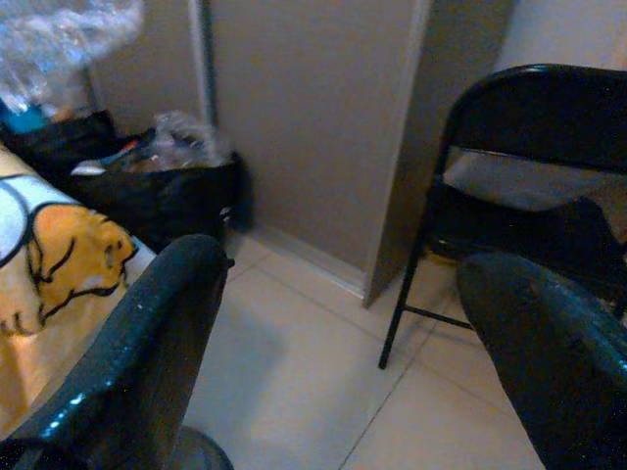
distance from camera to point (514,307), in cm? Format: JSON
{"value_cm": 7.8}
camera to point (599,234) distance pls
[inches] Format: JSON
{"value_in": 31.6}
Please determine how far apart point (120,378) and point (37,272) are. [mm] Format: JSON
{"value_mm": 431}
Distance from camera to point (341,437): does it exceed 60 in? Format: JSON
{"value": false}
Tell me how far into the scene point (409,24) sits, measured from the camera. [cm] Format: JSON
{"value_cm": 72.5}
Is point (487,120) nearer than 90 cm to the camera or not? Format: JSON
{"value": true}
